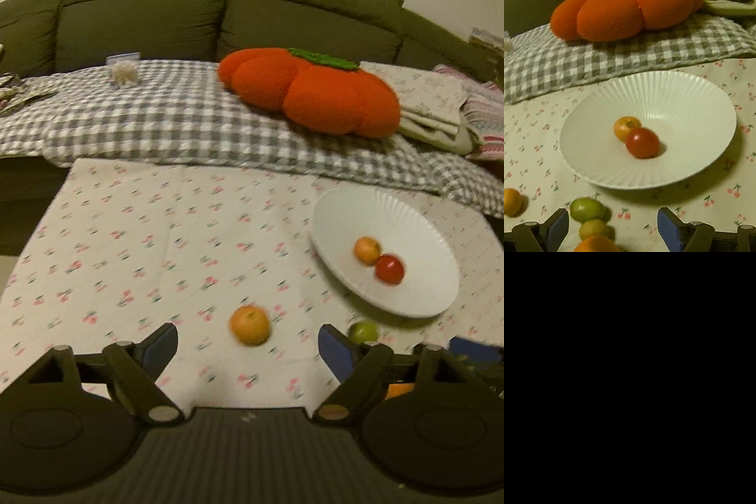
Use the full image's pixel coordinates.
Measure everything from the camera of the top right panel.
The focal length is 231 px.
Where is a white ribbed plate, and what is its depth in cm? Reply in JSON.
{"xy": [705, 98], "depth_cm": 27.3}
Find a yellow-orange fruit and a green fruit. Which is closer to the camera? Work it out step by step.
Yellow-orange fruit: at (627, 127), depth ≈ 27.7 cm
Green fruit: at (588, 210), depth ≈ 22.2 cm
Depths: 22.2 < 27.7
Closer to the camera: green fruit
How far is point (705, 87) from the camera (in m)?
0.278
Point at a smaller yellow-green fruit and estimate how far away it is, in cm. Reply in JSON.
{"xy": [595, 229], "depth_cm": 20.4}
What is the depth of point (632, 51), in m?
0.412
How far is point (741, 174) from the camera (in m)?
0.219
